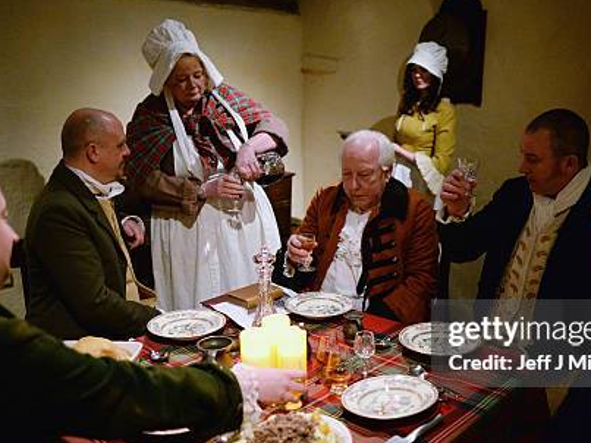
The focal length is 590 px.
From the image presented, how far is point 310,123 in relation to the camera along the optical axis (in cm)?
642

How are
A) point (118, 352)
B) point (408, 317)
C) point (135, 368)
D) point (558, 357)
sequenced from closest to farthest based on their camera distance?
point (135, 368) < point (118, 352) < point (558, 357) < point (408, 317)

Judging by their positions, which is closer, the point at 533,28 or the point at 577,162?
the point at 577,162

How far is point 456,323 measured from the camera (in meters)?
2.19

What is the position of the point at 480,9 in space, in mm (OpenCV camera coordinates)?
(1509, -1727, 4786)

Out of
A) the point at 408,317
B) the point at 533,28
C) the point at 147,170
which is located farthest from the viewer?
the point at 533,28

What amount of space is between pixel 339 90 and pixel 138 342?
171 inches

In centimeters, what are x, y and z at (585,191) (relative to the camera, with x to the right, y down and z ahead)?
(130, -14, 256)

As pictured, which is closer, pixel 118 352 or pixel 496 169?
pixel 118 352

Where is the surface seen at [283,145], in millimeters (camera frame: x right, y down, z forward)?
(-70, -478, 3816)

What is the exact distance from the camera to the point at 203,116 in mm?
3612

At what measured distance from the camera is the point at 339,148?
6154 millimetres

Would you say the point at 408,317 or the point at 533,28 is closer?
the point at 408,317

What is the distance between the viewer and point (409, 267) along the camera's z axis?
2.98m

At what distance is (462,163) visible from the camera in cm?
267

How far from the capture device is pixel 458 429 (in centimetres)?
162

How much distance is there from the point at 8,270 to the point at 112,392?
375 millimetres

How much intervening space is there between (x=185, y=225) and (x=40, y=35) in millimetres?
1853

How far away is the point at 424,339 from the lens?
2177mm

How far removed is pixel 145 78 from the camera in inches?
196

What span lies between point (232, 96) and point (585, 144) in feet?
6.98

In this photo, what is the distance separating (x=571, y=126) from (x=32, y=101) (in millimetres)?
3582

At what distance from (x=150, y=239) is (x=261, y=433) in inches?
103
